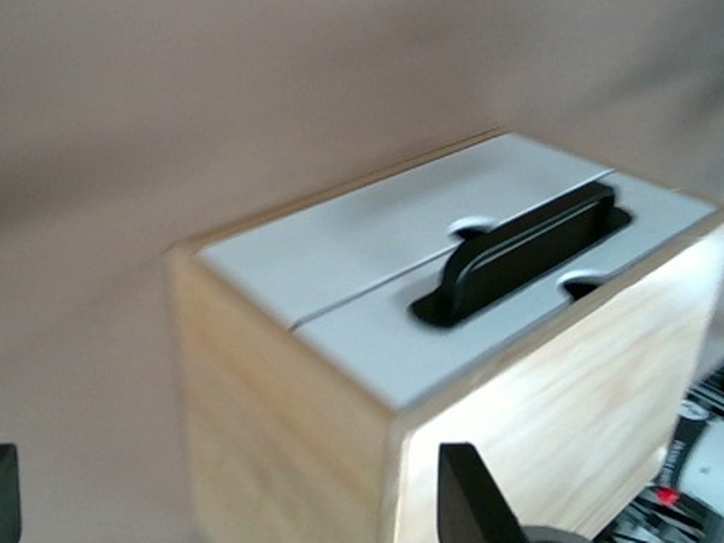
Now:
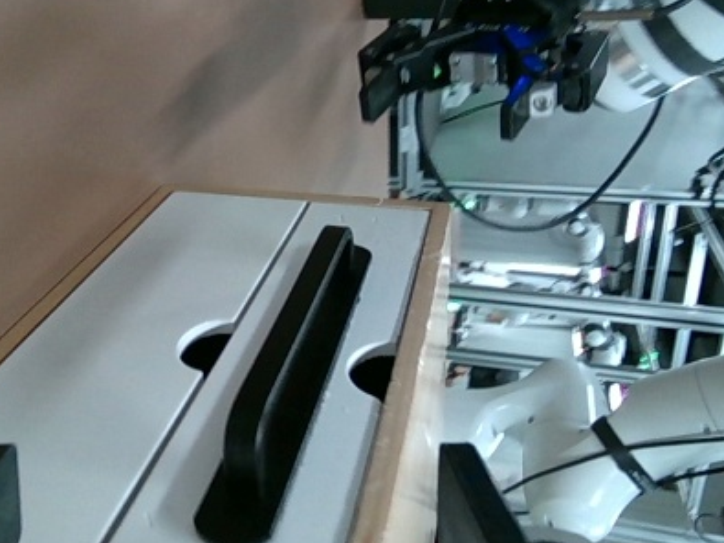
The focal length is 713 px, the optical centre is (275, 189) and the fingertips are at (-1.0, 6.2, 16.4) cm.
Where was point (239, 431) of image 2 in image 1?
[451, 269]
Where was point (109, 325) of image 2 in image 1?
[413, 198]
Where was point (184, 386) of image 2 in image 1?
[441, 245]
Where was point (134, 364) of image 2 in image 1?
[419, 223]
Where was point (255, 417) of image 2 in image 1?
[462, 264]
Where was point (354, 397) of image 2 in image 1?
[553, 294]
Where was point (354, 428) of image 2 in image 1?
[541, 308]
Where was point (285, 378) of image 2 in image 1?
[495, 255]
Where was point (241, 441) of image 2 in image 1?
[450, 274]
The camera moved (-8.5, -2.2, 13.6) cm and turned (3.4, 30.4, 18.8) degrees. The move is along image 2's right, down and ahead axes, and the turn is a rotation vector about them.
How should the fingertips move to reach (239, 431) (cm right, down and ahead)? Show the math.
Match in image 1: (451, 269)
Lens distortion: small
Corrected for the turn = (451, 269) rotated by (-3.4, -30.4, -18.8) degrees = (95, 314)
Shift in x = 95 - 239 = -144 px
Pixels from centre = 95 - 275 = -180 px
Depth = (focal length * move right - pixels from centre * move ahead) / shift = (713 * (-8.5) - (-180) * 13.6) / (-144) = (-6060.5 - (-2448)) / (-144) = -3612.5 / (-144) = 25.1 cm
Right of the camera = (x - centre x) * depth / focal length = (239 - 275) * 25.1 / 713 = -1.3 cm
Down from the camera = (y - centre y) * depth / focal length = (431 - 189) * 25.1 / 713 = 8.5 cm
From the fingertips = (right, down, depth) - fingertips = (-1.3, 8.5, 25.1) - (-1.0, 6.2, 16.4) = (-0.3, 2.3, 8.7) cm
Between the fingers? no
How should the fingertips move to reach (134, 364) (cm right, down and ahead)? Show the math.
Match in image 1: (419, 223)
Lens distortion: small
Corrected for the turn = (419, 223) rotated by (-3.4, -30.4, -18.8) degrees = (48, 282)
Shift in x = 48 - 134 = -86 px
Pixels from centre = 48 - 275 = -227 px
Depth = (focal length * move right - pixels from centre * move ahead) / shift = (713 * (-8.5) - (-227) * 13.6) / (-86) = (-6060.5 - (-3087.2)) / (-86) = -2973.3 / (-86) = 34.6 cm
Right of the camera = (x - centre x) * depth / focal length = (134 - 275) * 34.6 / 713 = -6.8 cm
Down from the camera = (y - centre y) * depth / focal length = (364 - 189) * 34.6 / 713 = 8.5 cm
From the fingertips = (right, down, depth) - fingertips = (-6.8, 8.5, 34.6) - (-1.0, 6.2, 16.4) = (-5.8, 2.3, 18.2) cm
Between the fingers? no
